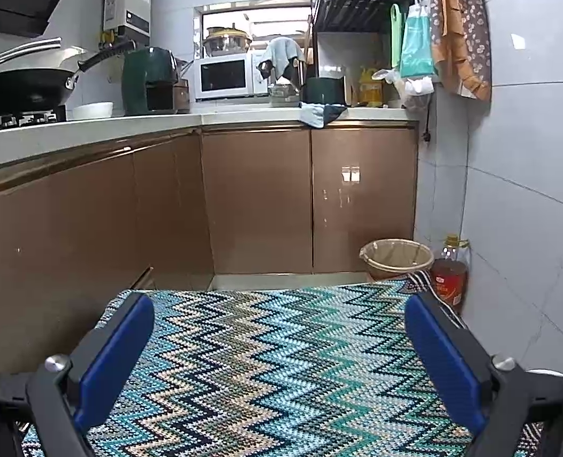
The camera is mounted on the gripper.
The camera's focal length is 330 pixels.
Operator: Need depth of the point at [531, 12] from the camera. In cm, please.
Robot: Roughly 54.6 cm
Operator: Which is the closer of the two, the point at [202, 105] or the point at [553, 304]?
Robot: The point at [553, 304]
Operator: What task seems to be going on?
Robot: No clear task; the gripper is open and empty
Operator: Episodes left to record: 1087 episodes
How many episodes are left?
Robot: 1087 episodes
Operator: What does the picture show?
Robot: A kitchen with glossy brown cabinets, seen from behind two gripper fingers with blue pads over a patterned cloth surface.
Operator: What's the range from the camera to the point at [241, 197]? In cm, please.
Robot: Roughly 137.1 cm
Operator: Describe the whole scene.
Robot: A kitchen counter with a microwave, pots and a wok runs above glossy brown cabinets, with pale tiled walls around it. A small bin and a bottle of reddish liquid stand on the floor by the right wall. In front is a woven zigzag surface in blue, green and beige, with a gripper's two blue-padded fingers at the sides.
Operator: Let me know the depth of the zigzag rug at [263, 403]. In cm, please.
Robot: Roughly 35.7 cm
